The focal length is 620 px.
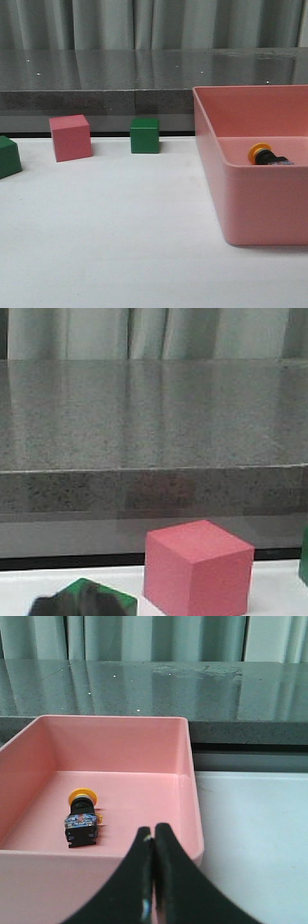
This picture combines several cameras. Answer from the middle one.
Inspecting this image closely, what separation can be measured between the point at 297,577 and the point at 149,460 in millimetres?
166

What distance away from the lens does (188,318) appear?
1.152m

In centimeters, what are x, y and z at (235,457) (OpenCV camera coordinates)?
(7.2, -0.4, 57.4)

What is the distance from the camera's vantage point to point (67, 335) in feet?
3.634

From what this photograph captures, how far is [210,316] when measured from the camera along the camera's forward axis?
1.187m

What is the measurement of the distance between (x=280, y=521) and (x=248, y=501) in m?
0.039

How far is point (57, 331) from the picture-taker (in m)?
1.114

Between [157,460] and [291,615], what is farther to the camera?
[157,460]

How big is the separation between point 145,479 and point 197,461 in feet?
0.177

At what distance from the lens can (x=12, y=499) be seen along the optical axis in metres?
0.515

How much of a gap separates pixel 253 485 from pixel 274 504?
0.029 metres

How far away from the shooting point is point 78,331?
1103 millimetres

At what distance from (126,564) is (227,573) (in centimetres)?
12.2

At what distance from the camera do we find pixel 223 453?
0.586 meters

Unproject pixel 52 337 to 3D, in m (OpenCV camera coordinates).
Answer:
(-0.182, -0.223, 1.118)

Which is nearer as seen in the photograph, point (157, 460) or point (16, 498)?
point (16, 498)

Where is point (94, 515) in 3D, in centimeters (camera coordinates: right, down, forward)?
(-5.2, 4.7, 53.9)

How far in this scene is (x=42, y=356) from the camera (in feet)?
3.663

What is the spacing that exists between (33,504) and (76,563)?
75 mm

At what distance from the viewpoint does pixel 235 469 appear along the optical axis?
1.789 ft

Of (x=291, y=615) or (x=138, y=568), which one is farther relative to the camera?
(x=138, y=568)
